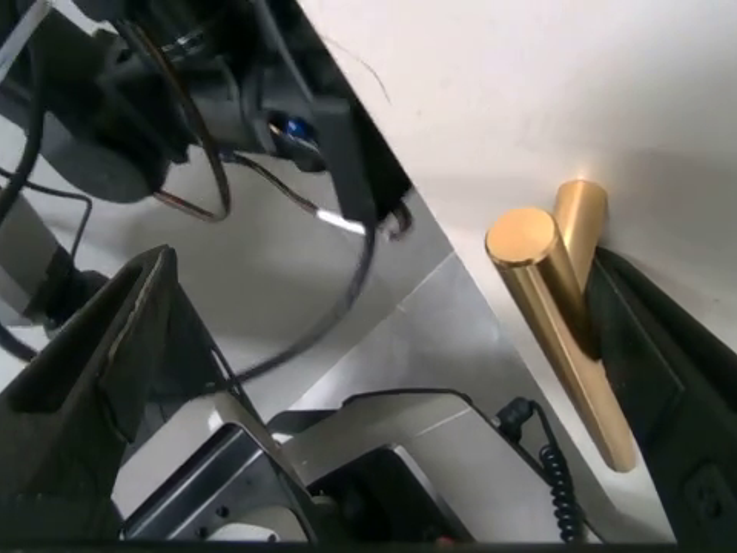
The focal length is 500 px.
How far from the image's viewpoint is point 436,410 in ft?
2.960

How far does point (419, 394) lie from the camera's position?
3.028 ft

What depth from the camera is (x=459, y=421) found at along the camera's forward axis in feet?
2.963

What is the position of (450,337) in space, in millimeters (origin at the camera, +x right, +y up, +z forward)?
(148, -110, 921)

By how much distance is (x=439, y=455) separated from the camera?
35.91 inches

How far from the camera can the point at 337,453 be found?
900mm

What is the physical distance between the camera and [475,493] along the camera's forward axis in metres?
0.887

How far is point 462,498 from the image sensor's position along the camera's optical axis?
893 mm

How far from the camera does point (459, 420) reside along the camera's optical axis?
903 millimetres

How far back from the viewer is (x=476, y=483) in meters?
0.888
